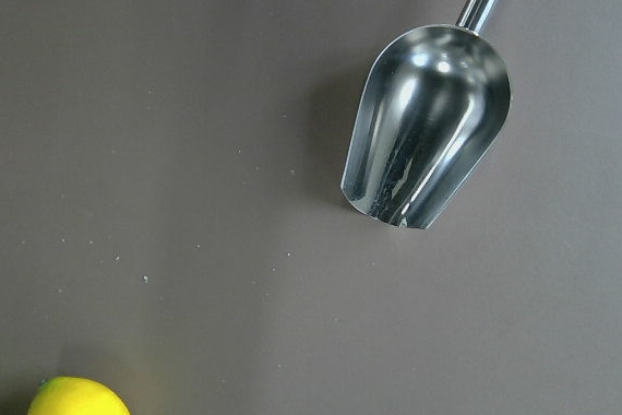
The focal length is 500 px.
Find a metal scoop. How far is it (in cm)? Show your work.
Pixel: (435, 96)
Edge pixels: (396, 38), (507, 75)
Size in the image = √((507 - 396)² + (75 - 38)²) = 117 px
Physical size ≈ 7.7 cm
Depth = focal length · physical size / size in the image = 500 · 7.7 / 117 = 32.9 cm
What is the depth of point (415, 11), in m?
0.378
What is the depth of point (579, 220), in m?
0.377
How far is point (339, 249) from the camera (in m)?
0.386
